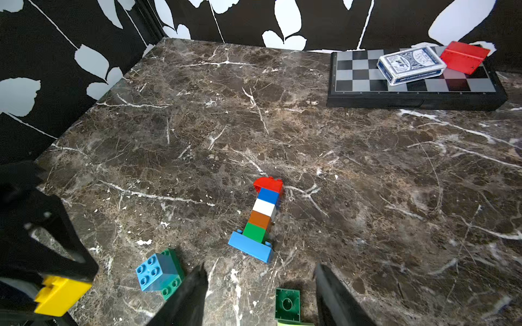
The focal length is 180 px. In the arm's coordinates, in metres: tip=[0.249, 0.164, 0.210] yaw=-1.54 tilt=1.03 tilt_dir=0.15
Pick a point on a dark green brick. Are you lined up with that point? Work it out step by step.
Dark green brick: at (287, 304)
Where the gripper would land, going straight down: (285, 283)
Gap right in the image ≈ 0.003 m
Gap up in the image ≈ -0.023 m
Image right, in the arm's axes = (cos(yaw), sin(yaw)) = (cos(-1.54), sin(-1.54)) = (0.031, -1.000)
Image up, in the arm's axes = (-sin(yaw), cos(yaw)) = (1.000, 0.031)
Move = gap right * image right + gap up * image up = 0.003 * (0.031, -1.000) + (-0.023) * (1.000, 0.031) = (-0.023, -0.004) m
New position = tip + move = (0.249, 0.164) + (-0.023, -0.004) = (0.226, 0.160) m
Length of the move = sqrt((-0.023)^2 + (-0.004)^2) = 0.023 m
Lined up (within 0.02 m)? 0.023 >= 0.02, so no
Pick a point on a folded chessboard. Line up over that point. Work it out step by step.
Folded chessboard: at (355, 76)
Where the gripper would land, going straight down: (285, 283)
Gap right in the image ≈ 0.175 m
Gap up in the image ≈ 0.355 m
Image right, in the arm's axes = (cos(yaw), sin(yaw)) = (cos(-1.54), sin(-1.54)) = (0.031, -1.000)
Image up, in the arm's axes = (-sin(yaw), cos(yaw)) = (1.000, 0.031)
Move = gap right * image right + gap up * image up = 0.175 * (0.031, -1.000) + 0.355 * (1.000, 0.031) = (0.360, -0.164) m
New position = tip + move = (0.249, 0.164) + (0.360, -0.164) = (0.609, 0.000) m
Length of the move = sqrt(0.360^2 + (-0.164)^2) = 0.396 m
Lined up already (within 0.02 m)? 0.396 >= 0.02, so no
